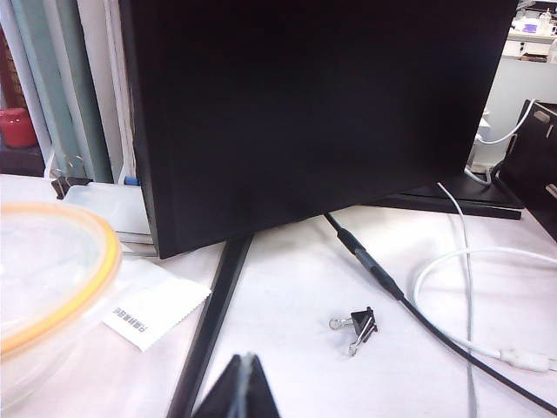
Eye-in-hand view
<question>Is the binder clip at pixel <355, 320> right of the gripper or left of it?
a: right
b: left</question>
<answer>a</answer>
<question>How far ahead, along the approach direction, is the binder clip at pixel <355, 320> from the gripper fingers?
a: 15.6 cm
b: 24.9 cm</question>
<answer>a</answer>
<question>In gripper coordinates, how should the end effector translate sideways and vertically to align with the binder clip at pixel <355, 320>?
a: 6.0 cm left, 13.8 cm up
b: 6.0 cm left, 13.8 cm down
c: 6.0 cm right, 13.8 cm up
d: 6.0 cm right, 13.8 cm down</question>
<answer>d</answer>
